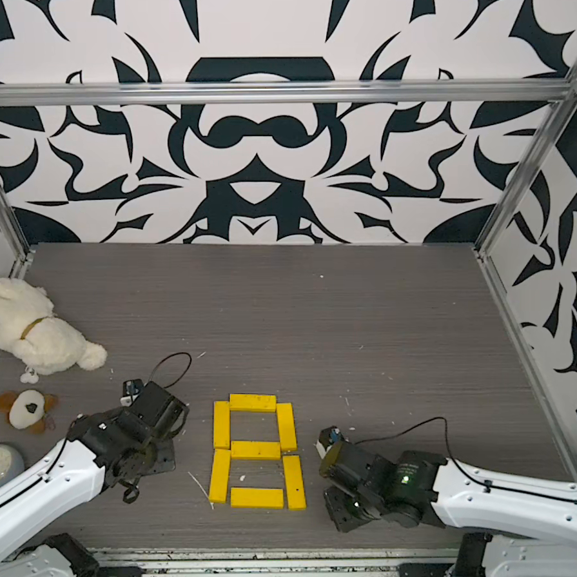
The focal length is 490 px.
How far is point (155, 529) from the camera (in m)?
0.822
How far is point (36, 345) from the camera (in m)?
0.932
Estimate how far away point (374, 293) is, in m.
1.190
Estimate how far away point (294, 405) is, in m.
0.951
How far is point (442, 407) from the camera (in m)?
0.964
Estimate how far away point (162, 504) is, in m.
0.848
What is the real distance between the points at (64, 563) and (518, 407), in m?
0.862
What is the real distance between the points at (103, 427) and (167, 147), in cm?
67.3
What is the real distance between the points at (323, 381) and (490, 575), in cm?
44.3
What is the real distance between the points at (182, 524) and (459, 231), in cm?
96.3
